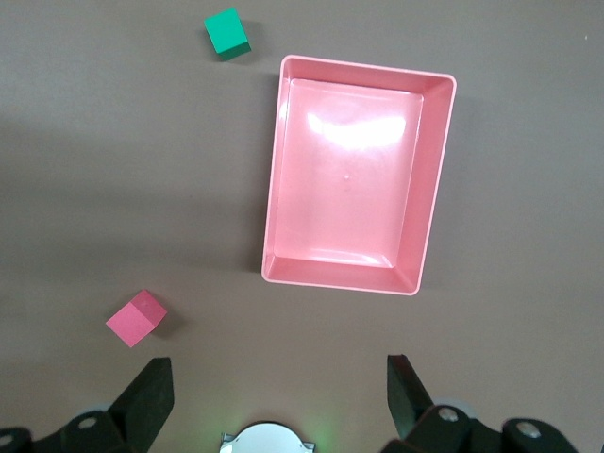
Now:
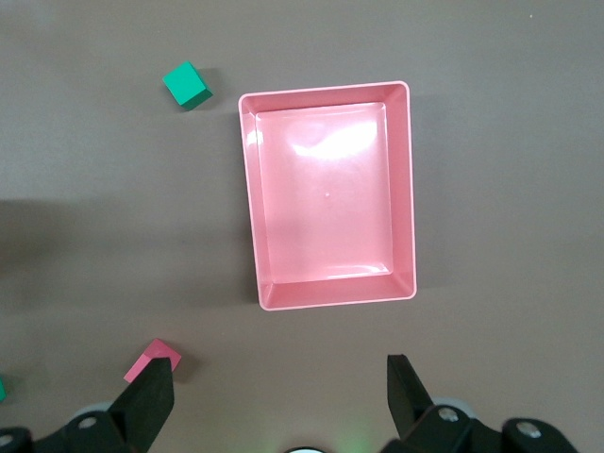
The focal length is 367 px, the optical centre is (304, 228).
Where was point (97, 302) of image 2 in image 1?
[90, 242]
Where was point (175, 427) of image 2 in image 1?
hidden
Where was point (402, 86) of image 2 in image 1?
[450, 81]
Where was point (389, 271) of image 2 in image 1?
[391, 265]
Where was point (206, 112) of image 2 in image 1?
[240, 67]
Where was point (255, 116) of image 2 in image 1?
[290, 81]
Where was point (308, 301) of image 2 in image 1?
[309, 279]
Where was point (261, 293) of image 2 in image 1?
[265, 264]
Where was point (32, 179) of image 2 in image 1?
[43, 100]
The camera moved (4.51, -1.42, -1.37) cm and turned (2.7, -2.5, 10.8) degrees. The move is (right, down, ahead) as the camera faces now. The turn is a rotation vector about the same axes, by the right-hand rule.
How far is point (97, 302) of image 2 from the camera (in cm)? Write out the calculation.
Same point in image 1: (90, 242)
Lens distortion: small
Without the rotation = (90, 242) rotated by (-2.7, 2.5, -10.8) degrees = (118, 296)
Shift in x = 118 - 97 = 21 px
Pixels from centre = 118 - 304 = -186 px
Depth = (focal length * move right - pixels from centre * move ahead) / shift = (367 * 4.51 - (-186) * (-1.37)) / 21 = (1655.17 - 254.82) / 21 = 1400.35 / 21 = 66.7 cm
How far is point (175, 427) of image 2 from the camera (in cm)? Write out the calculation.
Same point in image 1: hidden, so can't triangulate
Estimated depth ≈ 70.6 cm
